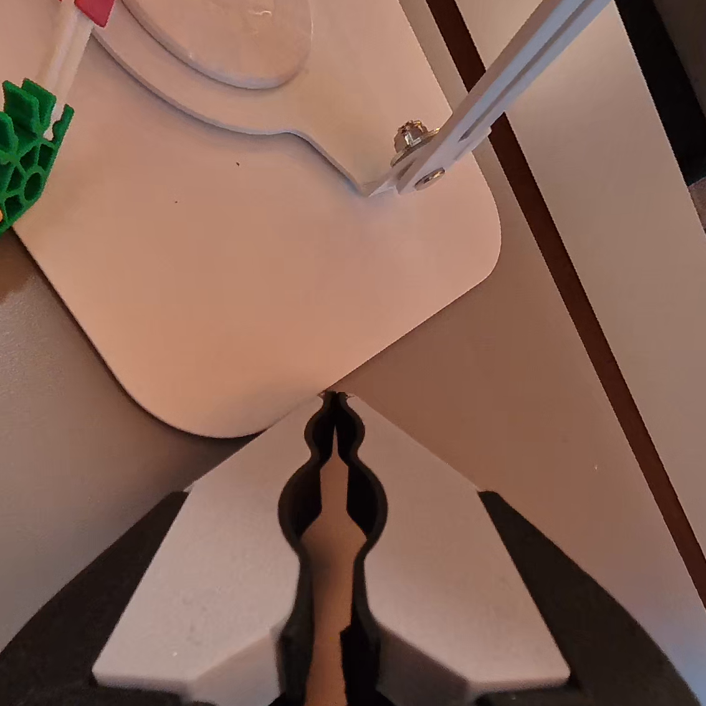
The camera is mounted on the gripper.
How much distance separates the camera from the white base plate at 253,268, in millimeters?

151 mm

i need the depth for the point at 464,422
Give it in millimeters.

187 mm

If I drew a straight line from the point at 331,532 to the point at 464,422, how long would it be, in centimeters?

7.0 cm

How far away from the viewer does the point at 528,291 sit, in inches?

9.0 in

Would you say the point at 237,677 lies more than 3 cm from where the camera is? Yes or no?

Yes

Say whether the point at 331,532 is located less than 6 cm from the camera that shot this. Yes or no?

No

